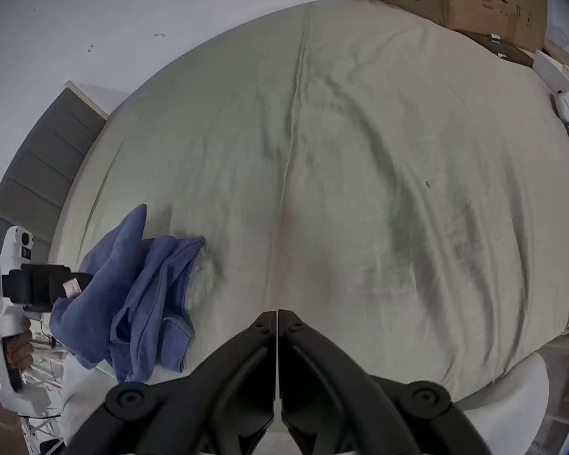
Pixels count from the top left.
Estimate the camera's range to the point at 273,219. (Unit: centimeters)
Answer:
18.6
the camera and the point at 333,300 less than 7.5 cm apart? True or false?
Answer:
false
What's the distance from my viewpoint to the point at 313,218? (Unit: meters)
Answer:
0.174
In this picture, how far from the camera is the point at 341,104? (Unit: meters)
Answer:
0.215
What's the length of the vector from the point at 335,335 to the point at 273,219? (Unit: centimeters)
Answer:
10.8
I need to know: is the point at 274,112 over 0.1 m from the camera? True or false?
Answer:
true
